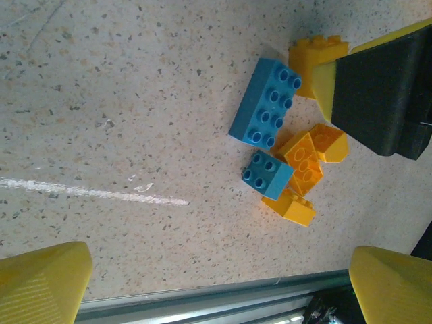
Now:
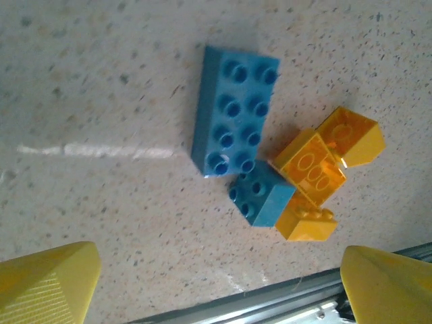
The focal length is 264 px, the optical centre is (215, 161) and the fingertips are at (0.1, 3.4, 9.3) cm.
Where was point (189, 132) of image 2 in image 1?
[227, 119]
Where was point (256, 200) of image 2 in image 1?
[267, 175]
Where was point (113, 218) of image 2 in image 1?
[162, 178]
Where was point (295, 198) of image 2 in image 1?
[289, 185]
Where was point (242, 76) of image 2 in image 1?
[284, 77]
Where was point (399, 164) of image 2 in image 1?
[354, 181]
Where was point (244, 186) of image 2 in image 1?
[256, 168]
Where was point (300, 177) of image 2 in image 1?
[294, 166]
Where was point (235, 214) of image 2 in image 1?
[242, 197]
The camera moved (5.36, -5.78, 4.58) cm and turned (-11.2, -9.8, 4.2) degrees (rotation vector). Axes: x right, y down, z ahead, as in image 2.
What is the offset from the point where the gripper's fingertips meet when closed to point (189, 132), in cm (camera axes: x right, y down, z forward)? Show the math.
Same point in image 1: (227, 119)
Lens distortion: small
Corrected for the turn = (227, 119) rotated by (11.2, 9.8, -4.2) degrees = (270, 59)
Disparity in x = 270 − 189 = 81 px
Pixels from centre = 270 − 215 = 55 px
Depth = (focal length × move right − pixels from centre × move ahead) / disparity = (264 × 5.36 − 55 × 4.58) / 81 = (1415.04 − 251.9) / 81 = 1163.14 / 81 = 14.4 cm
Right of the camera = (x − centre x) × depth / focal length = (189 − 215) × 14.4 / 264 = -1.4 cm
Down from the camera = (y − centre y) × depth / focal length = (132 − 161) × 14.4 / 264 = -1.6 cm
From the fingertips = (right, down, depth) − fingertips = (-1.4, -1.6, 14.4) − (0.1, 3.4, 9.3) = (-1.5, -5.0, 5.1) cm
Would the fingertips close on that exact spot? no
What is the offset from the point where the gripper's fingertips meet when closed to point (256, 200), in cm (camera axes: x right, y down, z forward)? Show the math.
Same point in image 1: (267, 175)
Lens distortion: small
Corrected for the turn = (267, 175) rotated by (11.2, 9.8, -4.2) degrees = (316, 117)
Disparity in y = 117 − 200 = -83 px
Pixels from centre = 117 − 161 = -44 px
Depth = (focal length × move down − pixels from centre × move ahead) / disparity = (264 × (-5.78) − (-44) × 4.58) / (-83) = (-1525.92 − (-201.52)) / (-83) = -1324.4 / (-83) = 16.0 cm
Right of the camera = (x − centre x) × depth / focal length = (256 − 215) × 16.0 / 264 = 2.5 cm
Down from the camera = (y − centre y) × depth / focal length = (200 − 161) × 16.0 / 264 = 2.4 cm
From the fingertips = (right, down, depth) − fingertips = (2.5, 2.4, 16.0) − (0.1, 3.4, 9.3) = (2.4, -1.0, 6.7) cm
Would the fingertips close on that exact spot? no
